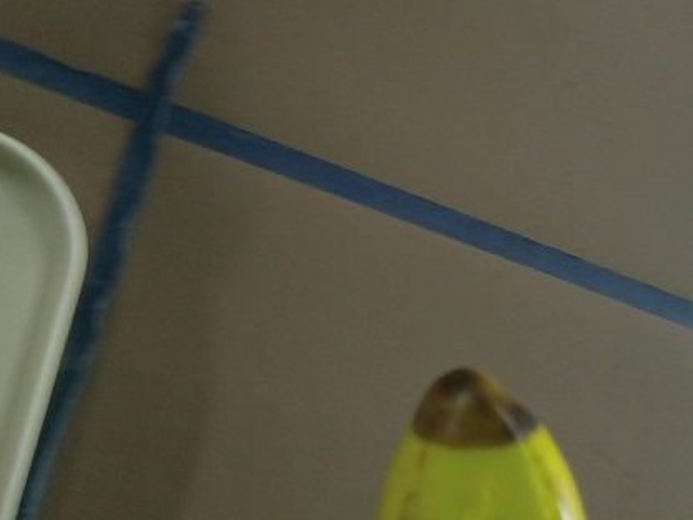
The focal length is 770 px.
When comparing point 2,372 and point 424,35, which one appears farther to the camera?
point 424,35

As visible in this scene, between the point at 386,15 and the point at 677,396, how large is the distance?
194 millimetres

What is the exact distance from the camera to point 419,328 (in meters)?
0.284

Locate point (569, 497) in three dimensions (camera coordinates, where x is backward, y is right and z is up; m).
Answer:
(-0.154, 0.045, -0.048)

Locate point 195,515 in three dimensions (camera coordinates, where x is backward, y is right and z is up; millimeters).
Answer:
(-269, -51, -87)

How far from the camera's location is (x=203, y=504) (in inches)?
10.59

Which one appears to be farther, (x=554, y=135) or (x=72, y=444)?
(x=554, y=135)

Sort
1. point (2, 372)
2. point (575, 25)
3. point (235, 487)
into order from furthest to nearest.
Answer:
point (575, 25), point (235, 487), point (2, 372)

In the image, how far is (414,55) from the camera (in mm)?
279

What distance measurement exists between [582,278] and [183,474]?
0.165 m

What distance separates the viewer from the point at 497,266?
291 millimetres

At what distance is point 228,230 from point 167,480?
3.39 inches

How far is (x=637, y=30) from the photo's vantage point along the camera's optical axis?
30.0 centimetres

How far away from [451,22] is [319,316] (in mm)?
118

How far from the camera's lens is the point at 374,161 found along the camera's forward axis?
0.277 metres

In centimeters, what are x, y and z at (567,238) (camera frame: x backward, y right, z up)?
(-29.8, 8.7, 0.8)

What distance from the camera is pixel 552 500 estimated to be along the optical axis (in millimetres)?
147

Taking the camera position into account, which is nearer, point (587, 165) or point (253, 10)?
point (253, 10)

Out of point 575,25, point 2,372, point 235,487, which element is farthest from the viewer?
point 575,25

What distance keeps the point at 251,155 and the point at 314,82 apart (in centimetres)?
3.4

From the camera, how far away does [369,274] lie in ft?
0.915

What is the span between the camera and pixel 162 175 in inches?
10.23

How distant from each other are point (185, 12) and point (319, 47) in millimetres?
46
